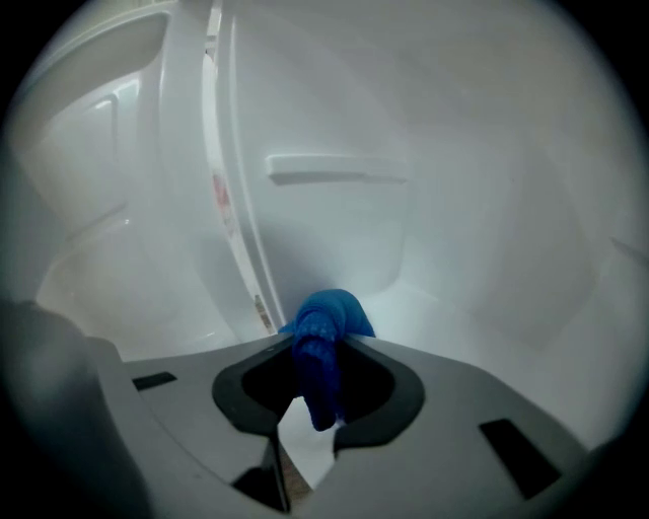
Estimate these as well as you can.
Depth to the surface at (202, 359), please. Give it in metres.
roughly 0.051 metres
